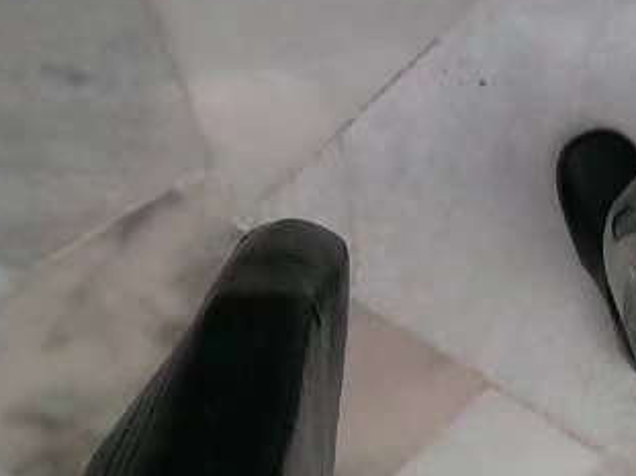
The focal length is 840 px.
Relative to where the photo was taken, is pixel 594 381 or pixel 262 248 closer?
pixel 262 248

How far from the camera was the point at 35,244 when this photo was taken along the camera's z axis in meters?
0.71

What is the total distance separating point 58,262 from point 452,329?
323 mm

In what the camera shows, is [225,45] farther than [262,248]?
Yes

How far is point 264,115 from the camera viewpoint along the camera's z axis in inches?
25.15

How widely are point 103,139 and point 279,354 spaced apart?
633mm

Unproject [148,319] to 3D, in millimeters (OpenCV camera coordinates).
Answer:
(-134, 66, 702)

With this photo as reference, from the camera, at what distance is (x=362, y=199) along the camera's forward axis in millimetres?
636

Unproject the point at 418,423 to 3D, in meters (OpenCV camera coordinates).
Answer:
(0.081, 0.148, 0.665)

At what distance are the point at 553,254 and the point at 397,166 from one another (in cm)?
13.4

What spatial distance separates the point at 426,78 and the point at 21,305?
384mm

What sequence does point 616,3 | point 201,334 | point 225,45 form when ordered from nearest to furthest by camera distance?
point 201,334
point 616,3
point 225,45

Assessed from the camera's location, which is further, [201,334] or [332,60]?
[332,60]

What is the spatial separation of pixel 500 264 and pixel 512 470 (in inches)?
6.67

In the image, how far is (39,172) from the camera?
695 millimetres

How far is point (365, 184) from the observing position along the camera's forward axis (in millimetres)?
633

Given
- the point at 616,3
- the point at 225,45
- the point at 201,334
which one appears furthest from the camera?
the point at 225,45

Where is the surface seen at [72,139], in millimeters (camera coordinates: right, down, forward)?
(-189, -77, 681)

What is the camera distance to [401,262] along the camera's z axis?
0.64m

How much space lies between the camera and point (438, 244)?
0.63 meters

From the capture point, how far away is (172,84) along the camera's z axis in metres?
0.65

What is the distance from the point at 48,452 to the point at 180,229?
23.8 cm

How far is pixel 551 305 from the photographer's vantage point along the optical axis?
2.025 ft
